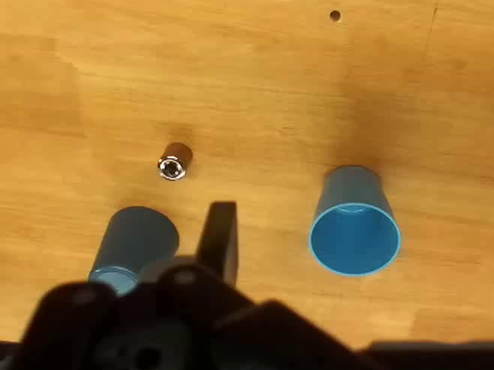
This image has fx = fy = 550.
Prompt: How far is the blue cup near (353, 234) from where the picture was taken?
Response: around 0.498 meters

Prompt: The blue cup near (353, 234) width?
Response: around 0.071 meters

